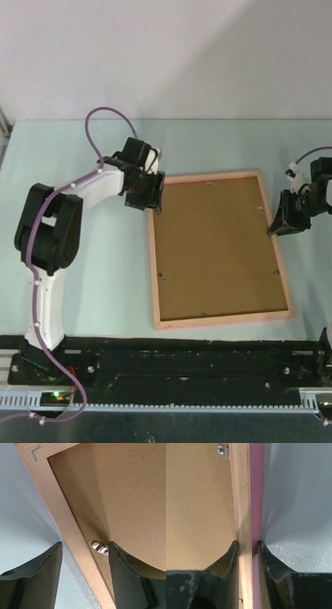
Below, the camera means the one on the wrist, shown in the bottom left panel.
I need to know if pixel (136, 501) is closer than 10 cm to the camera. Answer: no
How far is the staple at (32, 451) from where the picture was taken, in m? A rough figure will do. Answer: About 0.11 m.
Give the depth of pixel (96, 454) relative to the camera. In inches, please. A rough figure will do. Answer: 5 in from the camera.
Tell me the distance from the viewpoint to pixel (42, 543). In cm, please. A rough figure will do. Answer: I'd say 15 cm.
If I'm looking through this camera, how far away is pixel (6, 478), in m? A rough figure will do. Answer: About 0.12 m.
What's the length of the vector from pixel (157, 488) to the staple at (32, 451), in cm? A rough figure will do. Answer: They're about 12 cm apart.
